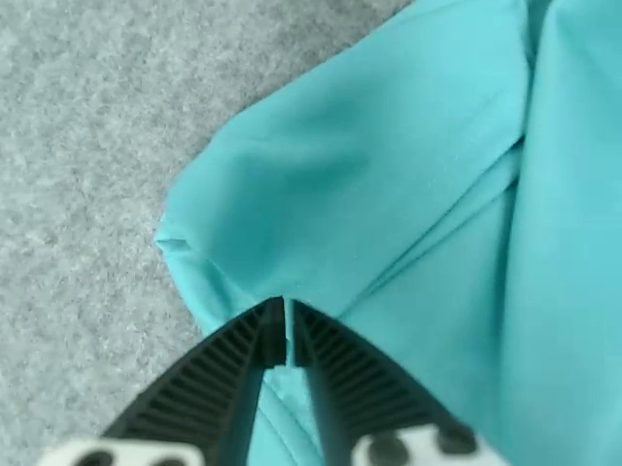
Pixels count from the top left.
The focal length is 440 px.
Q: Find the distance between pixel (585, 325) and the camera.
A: approximately 5.4 inches
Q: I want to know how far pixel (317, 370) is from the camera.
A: approximately 4.0 inches
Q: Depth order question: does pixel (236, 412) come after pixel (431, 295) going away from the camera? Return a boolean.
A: false
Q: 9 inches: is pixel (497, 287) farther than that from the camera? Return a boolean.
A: false
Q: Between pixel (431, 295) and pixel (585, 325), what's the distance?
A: approximately 1.8 inches
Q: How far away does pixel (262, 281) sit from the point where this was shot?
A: approximately 6.2 inches
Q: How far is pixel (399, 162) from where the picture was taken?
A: approximately 5.7 inches
